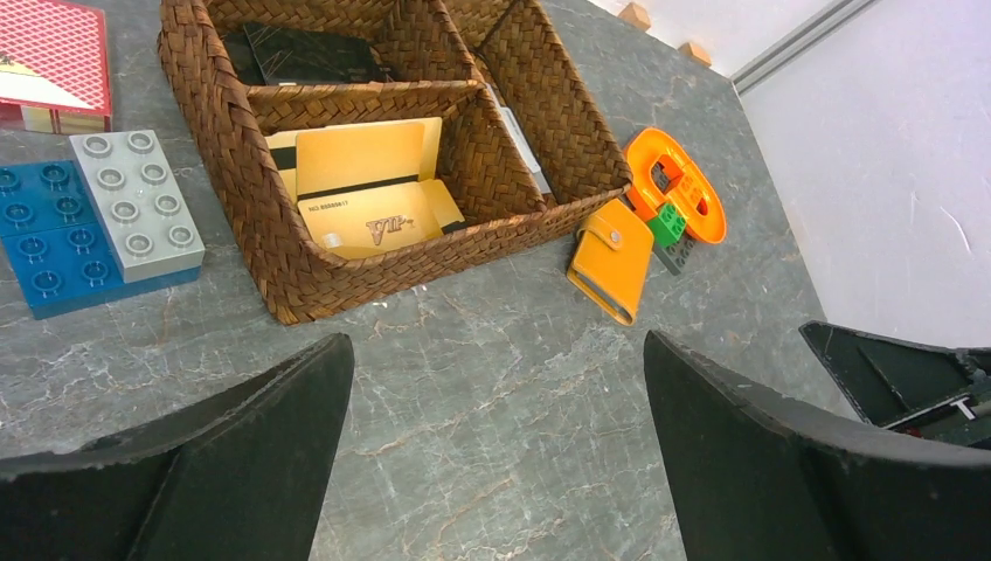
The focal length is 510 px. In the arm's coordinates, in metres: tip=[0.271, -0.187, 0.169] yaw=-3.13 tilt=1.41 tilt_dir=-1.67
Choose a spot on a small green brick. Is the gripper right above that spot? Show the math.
Small green brick: pixel (665, 224)
Spot straight below the gripper: (330, 437)
Error right in the picture ≈ 0.276 m
Error up in the picture ≈ 0.221 m
Picture right, in the arm's axes = (cos(yaw), sin(yaw)) = (cos(-3.13), sin(-3.13)) = (-1.000, -0.012)
Picture up, in the arm's axes = (-sin(yaw), cos(yaw)) = (0.012, -1.000)
Move = error right · picture right + error up · picture up = 0.276 · (-1.000, -0.012) + 0.221 · (0.012, -1.000) = (-0.273, -0.224) m
Target = tip + move = (0.271, -0.187) + (-0.273, -0.224) = (-0.002, -0.411) m
Length of the move = √((-0.273)² + (-0.224)²) = 0.353 m
Lined up (within 0.02 m)? 0.353 ≥ 0.02, so no
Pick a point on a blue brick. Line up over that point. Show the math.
Blue brick: pixel (42, 192)
Spot straight below the gripper: (330, 437)
Error right in the picture ≈ -0.146 m
Error up in the picture ≈ 0.086 m
Picture right, in the arm's axes = (cos(yaw), sin(yaw)) = (cos(-3.13), sin(-3.13)) = (-1.000, -0.012)
Picture up, in the arm's axes = (-sin(yaw), cos(yaw)) = (0.012, -1.000)
Move = error right · picture right + error up · picture up = -0.146 · (-1.000, -0.012) + 0.086 · (0.012, -1.000) = (0.147, -0.084) m
Target = tip + move = (0.271, -0.187) + (0.147, -0.084) = (0.418, -0.271) m
Length of the move = √(0.147² + (-0.084)²) = 0.169 m
Lined up to begin with (within 0.02 m)? 0.169 ≥ 0.02, so no
